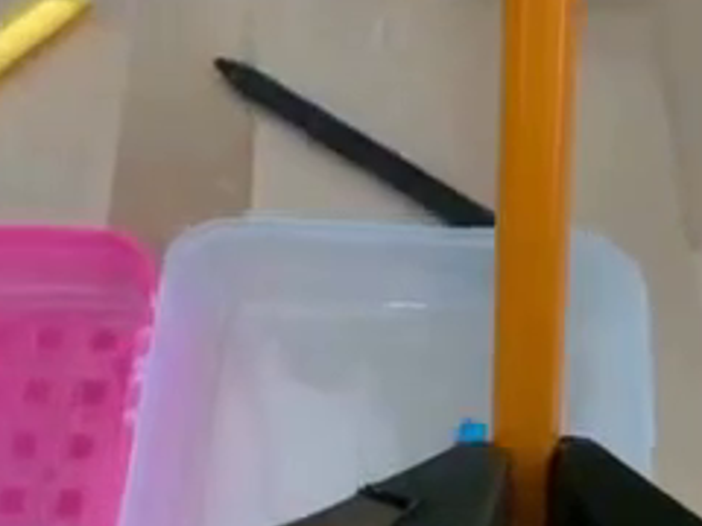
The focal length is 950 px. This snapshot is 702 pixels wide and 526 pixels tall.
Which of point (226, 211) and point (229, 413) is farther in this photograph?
point (226, 211)

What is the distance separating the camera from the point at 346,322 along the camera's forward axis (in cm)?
28.7

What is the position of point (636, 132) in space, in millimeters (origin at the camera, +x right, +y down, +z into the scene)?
(96, -44, 315)

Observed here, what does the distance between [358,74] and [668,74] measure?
0.355ft

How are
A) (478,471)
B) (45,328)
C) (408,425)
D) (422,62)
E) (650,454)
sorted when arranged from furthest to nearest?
1. (422,62)
2. (45,328)
3. (408,425)
4. (650,454)
5. (478,471)

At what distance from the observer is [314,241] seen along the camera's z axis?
10.46 inches

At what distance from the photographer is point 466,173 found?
316 millimetres

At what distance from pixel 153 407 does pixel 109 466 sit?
0.04 metres

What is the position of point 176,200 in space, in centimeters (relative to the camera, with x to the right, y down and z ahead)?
(-5.7, -2.0, 32.4)

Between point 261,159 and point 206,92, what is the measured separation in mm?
37

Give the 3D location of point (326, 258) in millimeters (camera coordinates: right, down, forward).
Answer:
(-6, -1, 270)

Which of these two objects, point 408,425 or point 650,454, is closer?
point 650,454

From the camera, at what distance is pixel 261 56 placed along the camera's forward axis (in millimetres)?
350

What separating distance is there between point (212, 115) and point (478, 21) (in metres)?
0.10

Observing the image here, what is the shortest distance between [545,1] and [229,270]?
189mm

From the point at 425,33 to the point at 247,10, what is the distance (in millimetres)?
68

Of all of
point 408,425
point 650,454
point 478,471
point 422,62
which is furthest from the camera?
point 422,62

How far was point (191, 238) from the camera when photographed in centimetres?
26.4

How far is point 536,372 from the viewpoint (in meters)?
0.10

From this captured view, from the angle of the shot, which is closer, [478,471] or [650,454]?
[478,471]

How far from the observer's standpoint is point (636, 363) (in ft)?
0.83

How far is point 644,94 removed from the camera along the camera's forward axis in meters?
0.32

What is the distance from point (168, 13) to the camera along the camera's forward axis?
36.5 cm
